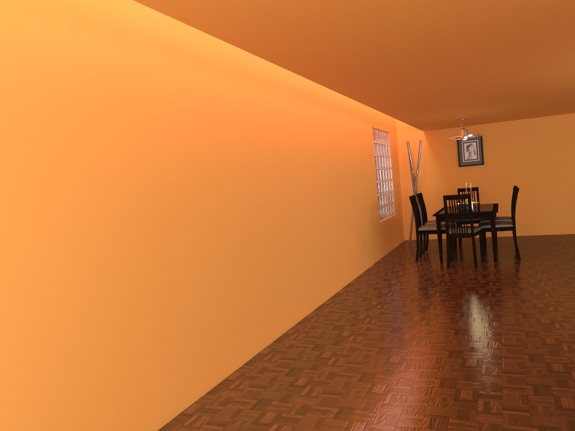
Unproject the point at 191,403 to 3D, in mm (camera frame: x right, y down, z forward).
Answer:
(-485, 951, 2521)

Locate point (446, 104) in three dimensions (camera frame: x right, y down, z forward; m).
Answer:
(1.57, -1.10, 4.92)

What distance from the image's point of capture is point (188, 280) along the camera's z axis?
8.38 ft

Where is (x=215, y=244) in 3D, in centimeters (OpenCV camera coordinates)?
(-41, 16, 282)

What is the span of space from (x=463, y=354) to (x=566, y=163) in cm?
541

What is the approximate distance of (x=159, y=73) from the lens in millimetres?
2434

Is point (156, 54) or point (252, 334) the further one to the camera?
point (252, 334)

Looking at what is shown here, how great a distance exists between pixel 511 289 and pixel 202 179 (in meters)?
2.96

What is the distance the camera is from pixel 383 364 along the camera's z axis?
9.27 ft

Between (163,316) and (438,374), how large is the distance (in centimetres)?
145

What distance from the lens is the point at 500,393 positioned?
7.65 ft

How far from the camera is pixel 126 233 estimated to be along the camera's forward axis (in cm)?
216

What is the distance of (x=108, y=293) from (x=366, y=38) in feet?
5.33

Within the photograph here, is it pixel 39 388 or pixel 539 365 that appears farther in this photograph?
pixel 539 365

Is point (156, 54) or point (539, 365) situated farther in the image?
point (539, 365)

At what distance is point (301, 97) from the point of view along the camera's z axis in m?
4.20

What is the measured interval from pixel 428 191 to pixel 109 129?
21.4 ft

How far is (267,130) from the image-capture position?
3.54 m

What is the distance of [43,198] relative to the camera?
5.84ft

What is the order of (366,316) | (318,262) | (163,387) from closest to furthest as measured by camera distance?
(163,387) < (366,316) < (318,262)

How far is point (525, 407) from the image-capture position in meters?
2.18

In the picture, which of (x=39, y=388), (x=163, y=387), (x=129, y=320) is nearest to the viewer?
(x=39, y=388)

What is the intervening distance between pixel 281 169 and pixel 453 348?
171 cm
